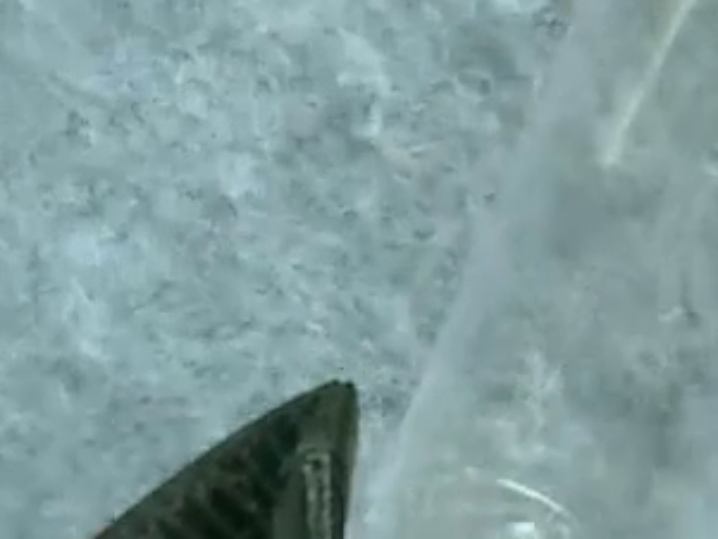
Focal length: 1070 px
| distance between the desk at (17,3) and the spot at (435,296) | 8.0 centimetres |
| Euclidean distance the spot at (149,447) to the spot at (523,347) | 6.2 centimetres |
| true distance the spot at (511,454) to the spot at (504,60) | 5.7 centimetres |
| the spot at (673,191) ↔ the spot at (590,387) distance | 3.0 centimetres |
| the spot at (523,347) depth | 15.5 centimetres |
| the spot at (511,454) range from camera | 15.7 centimetres |
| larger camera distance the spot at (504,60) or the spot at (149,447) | The spot at (149,447) |
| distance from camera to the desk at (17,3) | 17.1 centimetres |
